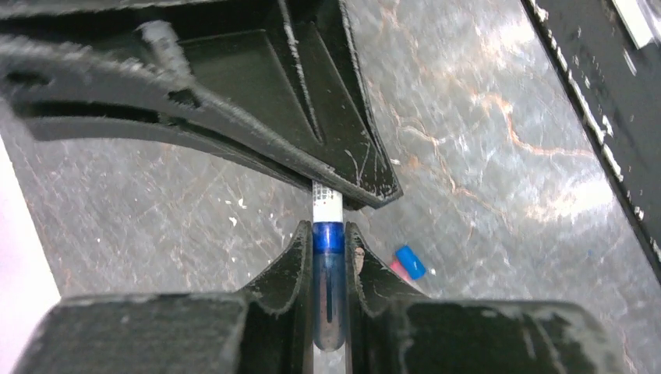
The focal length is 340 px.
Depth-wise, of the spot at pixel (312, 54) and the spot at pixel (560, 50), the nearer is the spot at pixel (312, 54).
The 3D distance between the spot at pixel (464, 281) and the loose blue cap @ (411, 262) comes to 2 in.
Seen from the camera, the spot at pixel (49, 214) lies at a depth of 20 in.
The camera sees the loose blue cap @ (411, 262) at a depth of 12 in.
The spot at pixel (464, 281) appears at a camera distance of 12 in.
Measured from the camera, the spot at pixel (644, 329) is 11 in away.
